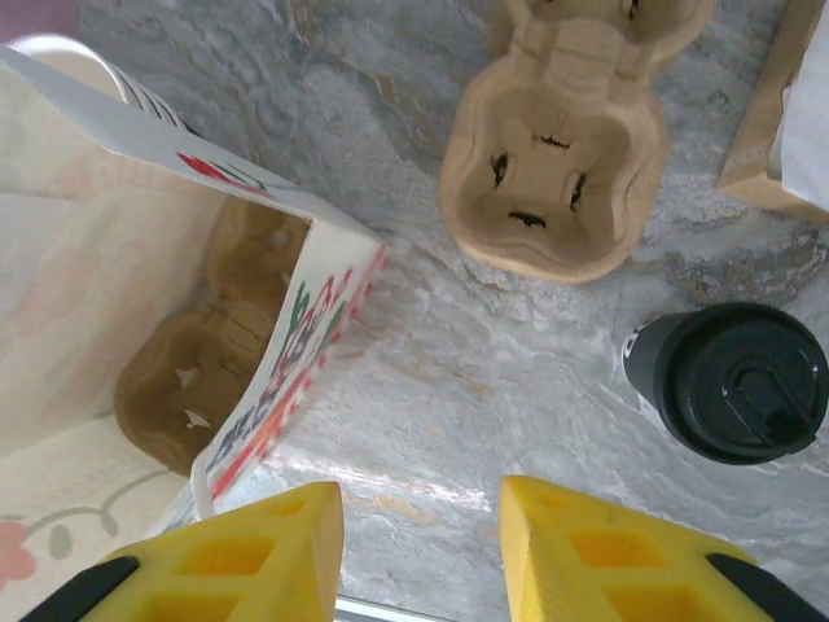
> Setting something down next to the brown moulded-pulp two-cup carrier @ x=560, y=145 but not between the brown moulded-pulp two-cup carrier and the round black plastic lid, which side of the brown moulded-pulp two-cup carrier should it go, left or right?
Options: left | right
left
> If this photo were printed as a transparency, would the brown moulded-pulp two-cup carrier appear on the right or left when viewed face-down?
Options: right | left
left
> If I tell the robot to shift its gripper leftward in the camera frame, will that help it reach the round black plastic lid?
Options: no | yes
no
